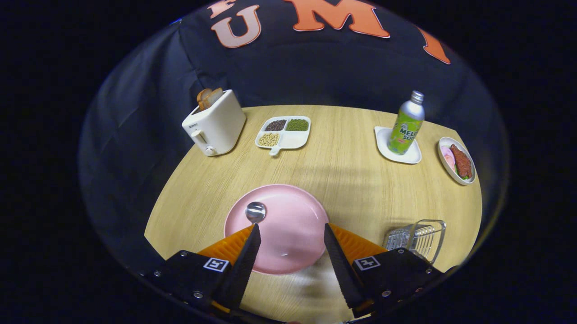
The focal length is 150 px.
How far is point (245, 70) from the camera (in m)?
0.569
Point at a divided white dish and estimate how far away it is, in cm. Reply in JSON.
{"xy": [284, 132], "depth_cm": 43.5}
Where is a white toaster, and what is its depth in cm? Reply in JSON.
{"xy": [215, 123], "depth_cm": 34.8}
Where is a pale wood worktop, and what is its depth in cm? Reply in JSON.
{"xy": [342, 166], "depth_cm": 33.5}
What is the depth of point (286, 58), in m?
0.452
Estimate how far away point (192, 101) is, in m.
0.661
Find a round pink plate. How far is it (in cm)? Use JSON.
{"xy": [288, 234], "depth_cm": 25.5}
